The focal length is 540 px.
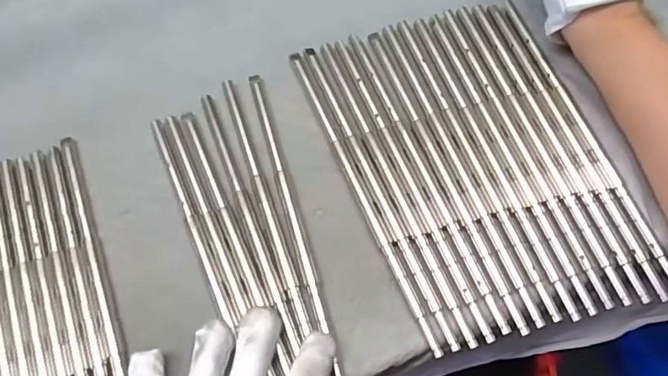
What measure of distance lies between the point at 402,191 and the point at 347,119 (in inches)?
2.35

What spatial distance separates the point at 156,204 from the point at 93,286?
60 mm

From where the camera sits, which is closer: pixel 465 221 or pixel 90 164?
pixel 465 221

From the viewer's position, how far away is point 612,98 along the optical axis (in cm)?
31.1

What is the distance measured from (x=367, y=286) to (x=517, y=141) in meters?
0.127

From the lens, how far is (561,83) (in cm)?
33.3

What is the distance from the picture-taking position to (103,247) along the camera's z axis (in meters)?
0.336

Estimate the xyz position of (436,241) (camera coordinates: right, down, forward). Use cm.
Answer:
(6.0, 3.1, 31.0)

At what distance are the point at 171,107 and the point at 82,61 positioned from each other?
0.081m

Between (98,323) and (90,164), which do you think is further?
(90,164)

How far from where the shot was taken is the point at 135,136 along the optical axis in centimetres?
36.0

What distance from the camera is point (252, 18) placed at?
0.389 meters

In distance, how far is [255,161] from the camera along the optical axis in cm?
34.2

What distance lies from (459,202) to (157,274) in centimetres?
18.5

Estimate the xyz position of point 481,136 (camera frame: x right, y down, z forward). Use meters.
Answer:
(0.091, -0.032, 0.328)

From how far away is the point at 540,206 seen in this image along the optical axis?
309 millimetres

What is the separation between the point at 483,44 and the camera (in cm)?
34.9

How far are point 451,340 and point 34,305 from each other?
9.61 inches

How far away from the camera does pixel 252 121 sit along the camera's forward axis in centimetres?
35.1

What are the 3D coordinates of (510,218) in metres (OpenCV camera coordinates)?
(0.103, 0.018, 0.309)
